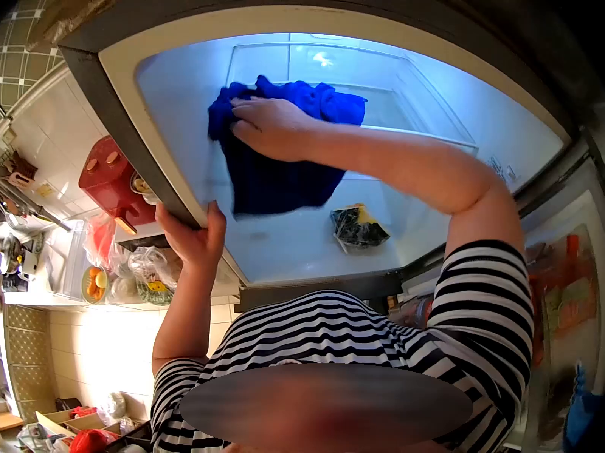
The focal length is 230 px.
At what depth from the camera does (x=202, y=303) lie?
304mm

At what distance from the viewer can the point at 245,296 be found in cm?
63.4

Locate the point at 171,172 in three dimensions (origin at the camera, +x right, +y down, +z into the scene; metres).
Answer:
(-0.109, -0.048, 0.170)

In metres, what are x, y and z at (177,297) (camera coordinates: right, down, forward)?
(-0.189, 0.108, 0.304)

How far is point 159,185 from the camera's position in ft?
0.608

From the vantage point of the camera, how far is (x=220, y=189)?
260 millimetres

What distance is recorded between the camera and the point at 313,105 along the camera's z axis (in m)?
0.297

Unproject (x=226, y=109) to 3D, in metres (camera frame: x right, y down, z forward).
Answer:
(-0.088, -0.143, 0.243)

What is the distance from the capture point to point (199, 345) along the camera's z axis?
312 mm

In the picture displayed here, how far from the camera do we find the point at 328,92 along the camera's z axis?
0.309 metres

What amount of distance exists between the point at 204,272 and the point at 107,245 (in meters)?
0.936

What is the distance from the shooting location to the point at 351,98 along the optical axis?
1.073 ft

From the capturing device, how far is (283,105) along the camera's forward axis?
237 mm
